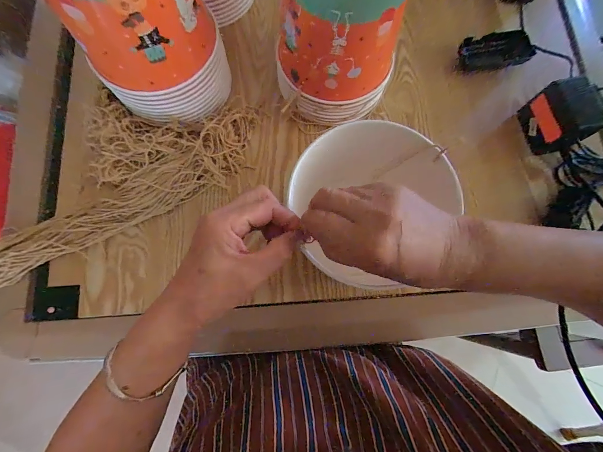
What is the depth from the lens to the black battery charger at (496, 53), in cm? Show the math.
Opposite edges: (456, 65), (535, 50)
Real size across the view ≈ 12.8 cm
Size in pixels = sqrt((535 - 456)^2 + (65 - 50)^2) = 80 px
Focal length ≈ 290 px
Distance from the camera = focal length * real size / size in pixels = 290 * 12.8 / 80 = 46.4 cm
